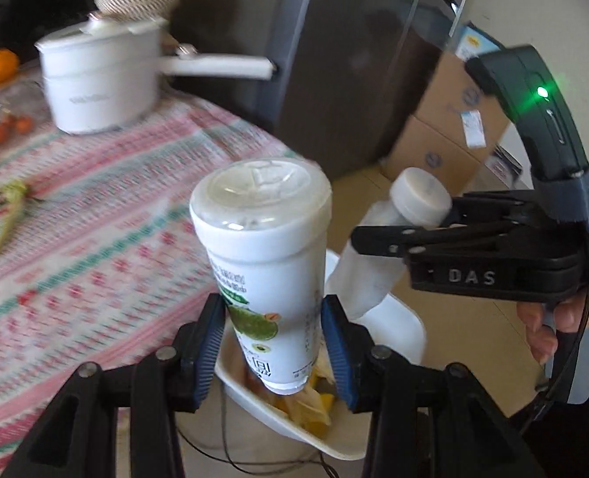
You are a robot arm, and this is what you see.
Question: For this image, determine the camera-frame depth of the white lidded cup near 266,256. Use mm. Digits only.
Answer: 81

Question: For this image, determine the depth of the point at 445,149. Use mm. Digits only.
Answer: 853

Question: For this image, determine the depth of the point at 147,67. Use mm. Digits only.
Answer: 317

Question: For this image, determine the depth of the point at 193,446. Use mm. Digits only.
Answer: 348

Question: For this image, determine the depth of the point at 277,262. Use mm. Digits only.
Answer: 84

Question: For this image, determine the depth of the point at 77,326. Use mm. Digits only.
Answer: 172

